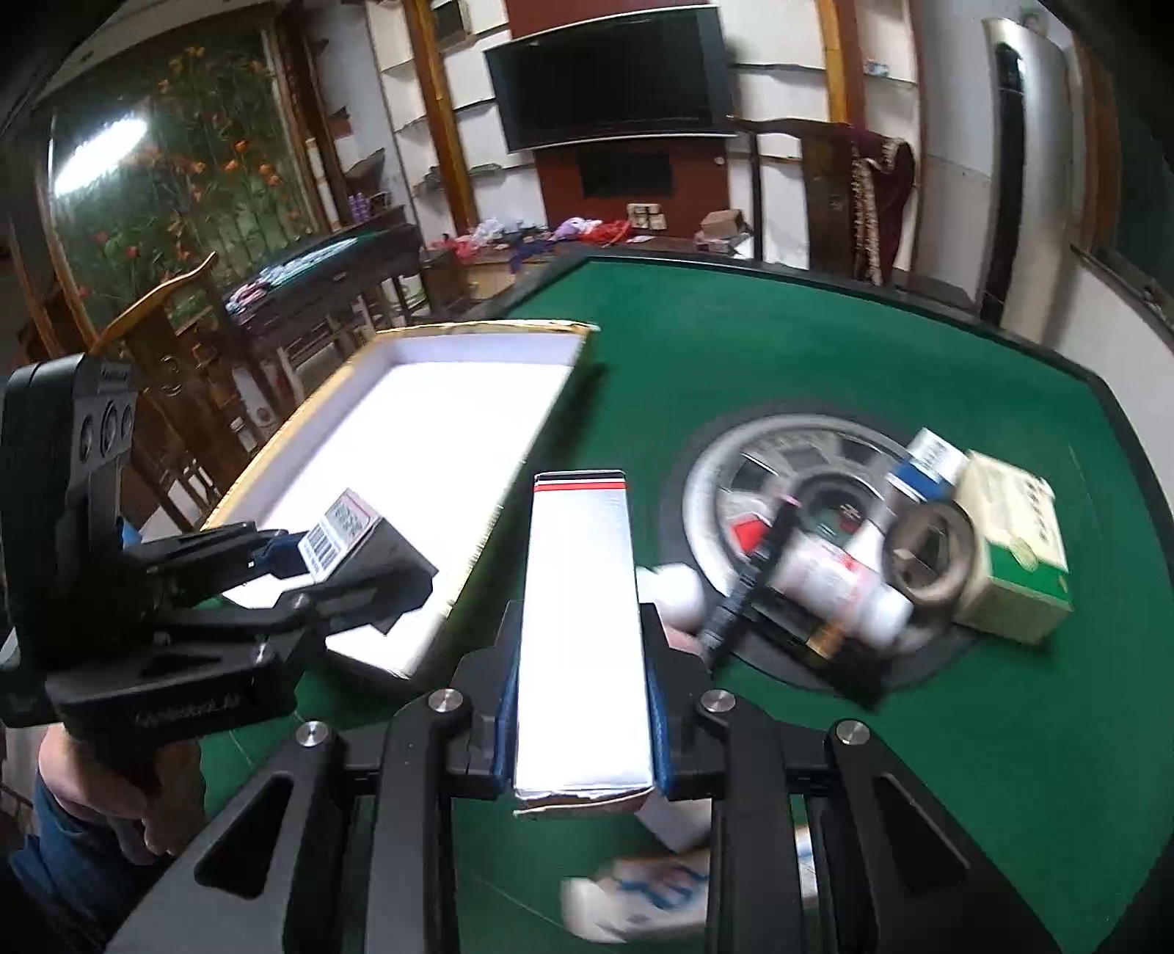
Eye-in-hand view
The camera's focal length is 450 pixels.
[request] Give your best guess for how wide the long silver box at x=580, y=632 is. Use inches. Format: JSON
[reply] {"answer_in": 1.0}
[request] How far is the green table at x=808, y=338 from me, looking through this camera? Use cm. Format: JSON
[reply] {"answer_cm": 39.8}
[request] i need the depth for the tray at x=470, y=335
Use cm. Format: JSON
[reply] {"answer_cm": 40.3}
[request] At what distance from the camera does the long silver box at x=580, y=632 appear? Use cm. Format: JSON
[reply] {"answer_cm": 9.3}
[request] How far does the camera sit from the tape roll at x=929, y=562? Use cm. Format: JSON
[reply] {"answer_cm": 18.6}
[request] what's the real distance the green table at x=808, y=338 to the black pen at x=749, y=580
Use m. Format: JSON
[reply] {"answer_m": 0.316}
